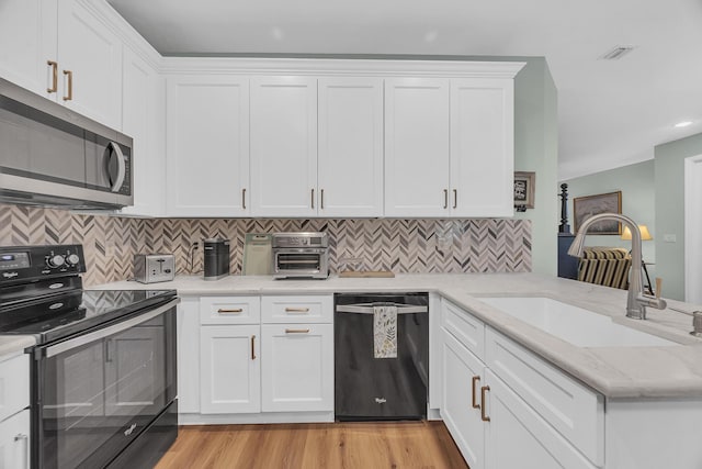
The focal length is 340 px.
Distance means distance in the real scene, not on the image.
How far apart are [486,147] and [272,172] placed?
147cm

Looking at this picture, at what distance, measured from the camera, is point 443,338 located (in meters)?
1.93

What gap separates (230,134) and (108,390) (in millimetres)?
1591

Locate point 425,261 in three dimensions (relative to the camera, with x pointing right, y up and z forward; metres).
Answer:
(0.58, -0.21, 2.65)

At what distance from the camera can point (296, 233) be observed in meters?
2.26

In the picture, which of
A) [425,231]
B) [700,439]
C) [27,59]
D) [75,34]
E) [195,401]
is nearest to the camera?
[700,439]

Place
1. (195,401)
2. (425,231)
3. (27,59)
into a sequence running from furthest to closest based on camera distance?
(425,231), (195,401), (27,59)

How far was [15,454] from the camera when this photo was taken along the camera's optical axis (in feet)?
3.26

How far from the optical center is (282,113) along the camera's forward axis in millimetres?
2279

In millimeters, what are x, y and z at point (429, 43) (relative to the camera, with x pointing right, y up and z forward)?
(567, 1380, 2451)

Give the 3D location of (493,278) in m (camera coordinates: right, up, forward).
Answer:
(1.00, -0.31, 2.38)

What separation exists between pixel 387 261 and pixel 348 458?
1323mm

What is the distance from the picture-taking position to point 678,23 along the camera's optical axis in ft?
7.37

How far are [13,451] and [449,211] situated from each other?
227cm

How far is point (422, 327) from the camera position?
204 centimetres

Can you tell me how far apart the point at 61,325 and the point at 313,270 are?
1.34m

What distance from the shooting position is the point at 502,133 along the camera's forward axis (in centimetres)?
233

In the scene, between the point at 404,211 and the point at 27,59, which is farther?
the point at 404,211

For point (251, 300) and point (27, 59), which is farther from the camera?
point (251, 300)

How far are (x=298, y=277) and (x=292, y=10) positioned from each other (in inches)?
66.1

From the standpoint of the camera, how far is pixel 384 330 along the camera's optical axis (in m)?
2.00

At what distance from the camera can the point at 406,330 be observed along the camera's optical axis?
2.03 meters

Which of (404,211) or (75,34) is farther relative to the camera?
(404,211)
